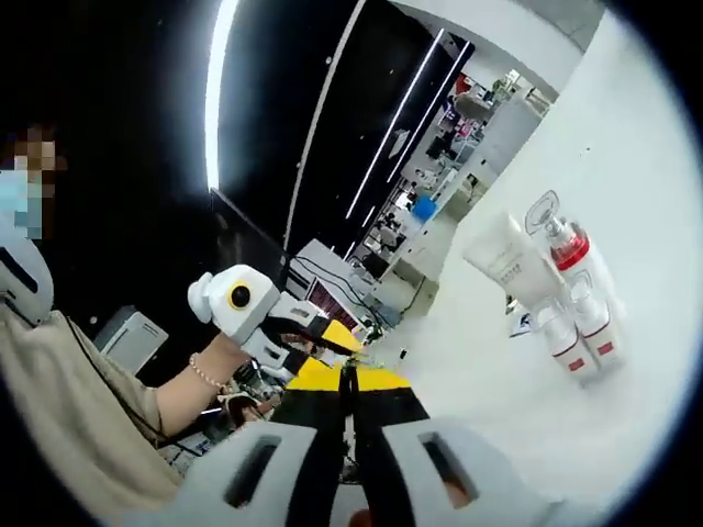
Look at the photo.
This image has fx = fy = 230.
Identify the one closer to the camera: point column 241, row 94 or point column 495, row 250.
point column 495, row 250
Point column 230, row 279 vs point column 270, row 105, which is nearer the lens?
point column 230, row 279
What's the camera's distance to point column 200, row 389? Round it.
roughly 22 cm
Estimate, in the real 3D scene, the distance from point column 495, row 250 to point column 270, row 105. Round it.
roughly 251 cm
Point column 457, row 369 and point column 516, row 208: how much farther off is the second one? Round it.
roughly 16 cm
